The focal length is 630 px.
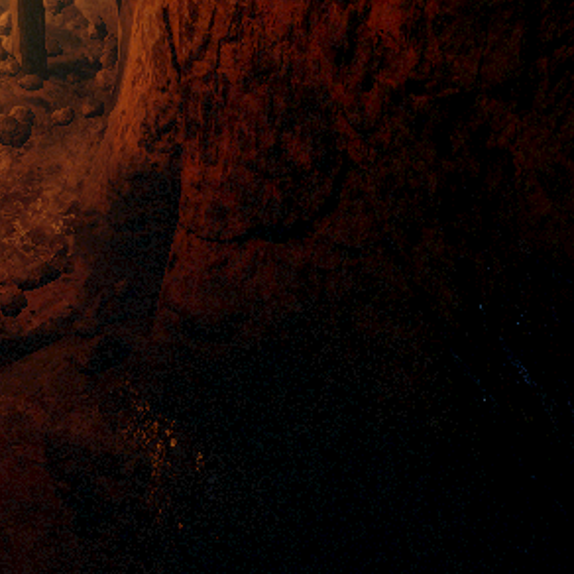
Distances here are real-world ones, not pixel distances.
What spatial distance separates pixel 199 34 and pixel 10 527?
102 inches

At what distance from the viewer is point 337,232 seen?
8.65 ft

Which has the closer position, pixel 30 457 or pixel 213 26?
pixel 213 26

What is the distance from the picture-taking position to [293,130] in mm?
2595

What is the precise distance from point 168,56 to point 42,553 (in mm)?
2703

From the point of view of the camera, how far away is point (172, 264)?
350 centimetres

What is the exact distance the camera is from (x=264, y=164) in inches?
111

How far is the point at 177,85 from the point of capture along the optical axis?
354cm

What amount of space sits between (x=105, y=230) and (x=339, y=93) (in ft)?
9.36

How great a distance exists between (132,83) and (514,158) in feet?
11.0

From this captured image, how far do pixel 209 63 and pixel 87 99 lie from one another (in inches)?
122

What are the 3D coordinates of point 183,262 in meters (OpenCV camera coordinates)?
(-0.58, -0.14, 3.43)

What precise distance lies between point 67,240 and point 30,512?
209cm

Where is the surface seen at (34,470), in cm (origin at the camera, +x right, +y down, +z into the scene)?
(-139, 100, 338)

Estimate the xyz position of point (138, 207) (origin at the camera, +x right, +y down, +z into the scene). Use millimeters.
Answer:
(-1059, -570, 4336)

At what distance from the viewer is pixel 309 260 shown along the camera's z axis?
283 centimetres

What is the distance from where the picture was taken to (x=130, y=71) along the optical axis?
14.4 feet

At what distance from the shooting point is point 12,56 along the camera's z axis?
5.66 meters

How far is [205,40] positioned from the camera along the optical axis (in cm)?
285
